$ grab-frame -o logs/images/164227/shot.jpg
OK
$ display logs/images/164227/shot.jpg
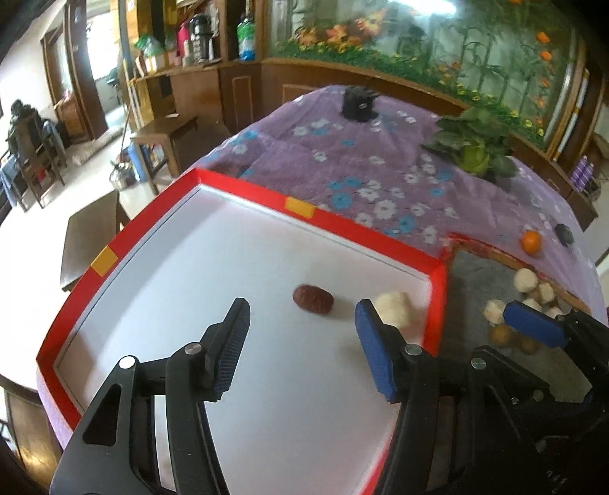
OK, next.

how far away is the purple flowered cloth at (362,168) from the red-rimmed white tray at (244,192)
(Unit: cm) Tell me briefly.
Around 15.9 centimetres.
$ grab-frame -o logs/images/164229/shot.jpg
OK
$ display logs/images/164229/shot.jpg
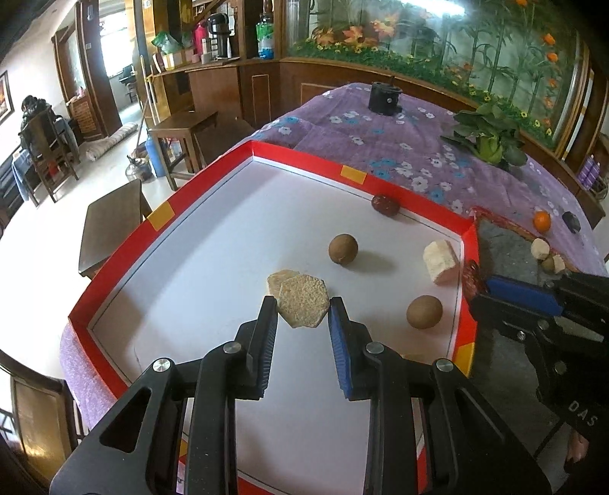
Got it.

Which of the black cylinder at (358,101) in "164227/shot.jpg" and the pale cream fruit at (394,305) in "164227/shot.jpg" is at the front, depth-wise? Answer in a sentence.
The pale cream fruit sits closer.
